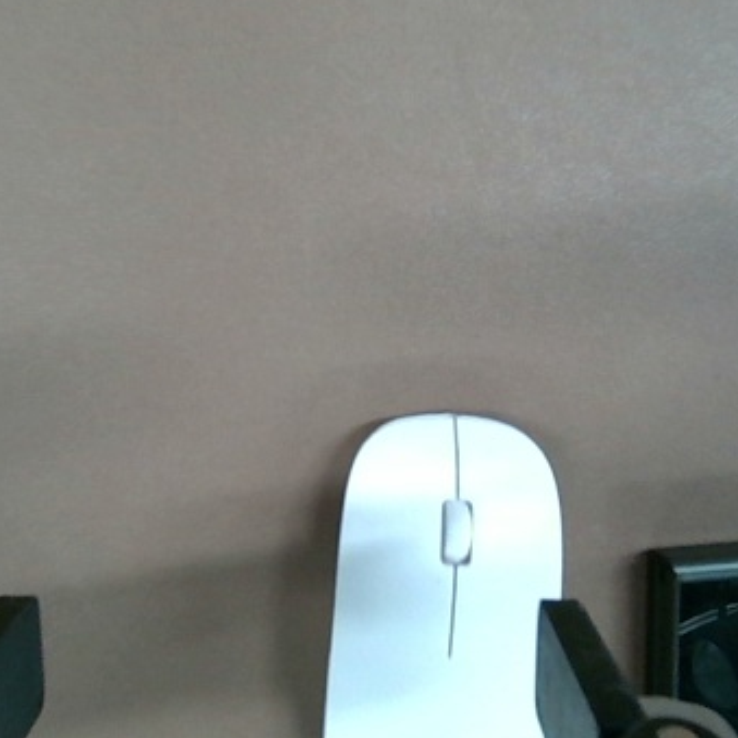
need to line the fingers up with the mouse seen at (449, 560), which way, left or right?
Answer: right
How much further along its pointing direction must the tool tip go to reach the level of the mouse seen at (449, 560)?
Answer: 39 millimetres
